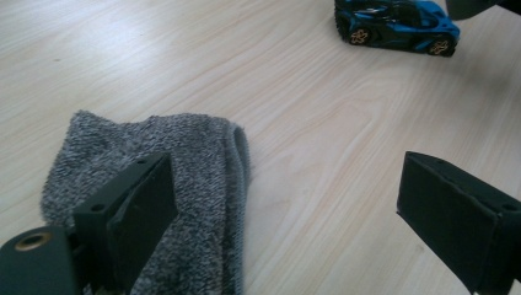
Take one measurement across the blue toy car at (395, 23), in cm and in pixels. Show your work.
Actual span ≈ 12.9 cm
Endpoints: (336, 17), (458, 31)
Span in the image = sqrt((458 - 336)^2 + (31 - 17)^2) = 123 px
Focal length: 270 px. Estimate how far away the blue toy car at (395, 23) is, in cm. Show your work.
Depth = focal length * actual span / span in the image = 270 * 12.9 / 123 = 28.3 cm
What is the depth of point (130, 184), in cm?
7.0
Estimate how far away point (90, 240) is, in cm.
6.0
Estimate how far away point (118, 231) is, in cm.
6.1
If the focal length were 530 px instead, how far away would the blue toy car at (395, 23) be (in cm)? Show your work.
Depth = focal length * actual span / span in the image = 530 * 12.9 / 123 = 55.6 cm
